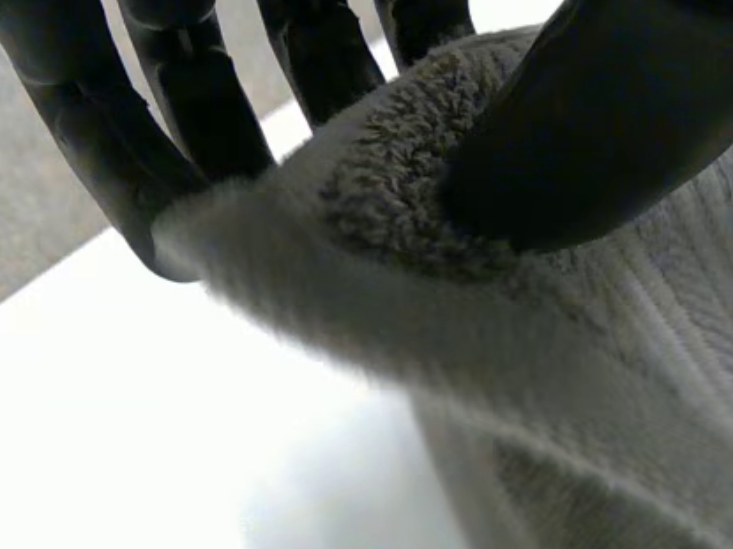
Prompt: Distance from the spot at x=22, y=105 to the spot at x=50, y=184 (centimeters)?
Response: 6.6 cm

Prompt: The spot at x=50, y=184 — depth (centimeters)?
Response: Close to 57.4 cm.

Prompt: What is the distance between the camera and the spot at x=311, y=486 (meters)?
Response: Estimated at 0.259 m.

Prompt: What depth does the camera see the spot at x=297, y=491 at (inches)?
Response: Estimated at 10.3 in.

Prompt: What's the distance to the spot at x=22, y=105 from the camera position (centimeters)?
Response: Around 54.5 cm.

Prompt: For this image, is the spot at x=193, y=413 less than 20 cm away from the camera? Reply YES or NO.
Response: NO

